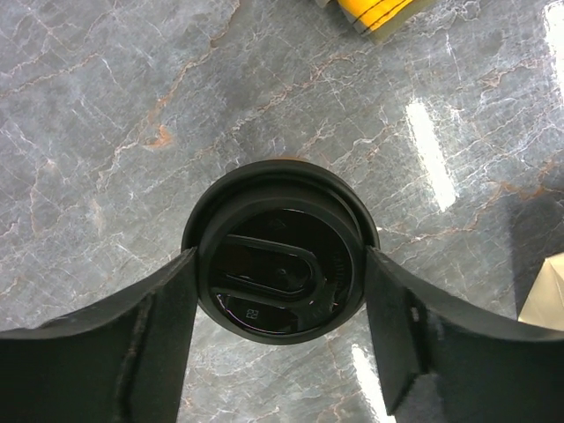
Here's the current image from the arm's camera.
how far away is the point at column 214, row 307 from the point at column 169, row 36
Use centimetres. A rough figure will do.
17

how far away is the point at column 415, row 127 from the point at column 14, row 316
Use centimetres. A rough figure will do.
34

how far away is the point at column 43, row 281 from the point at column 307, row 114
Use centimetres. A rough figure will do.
24

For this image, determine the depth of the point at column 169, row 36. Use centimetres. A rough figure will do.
21

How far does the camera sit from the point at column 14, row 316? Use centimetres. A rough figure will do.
28

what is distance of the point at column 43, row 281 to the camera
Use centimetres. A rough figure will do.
27

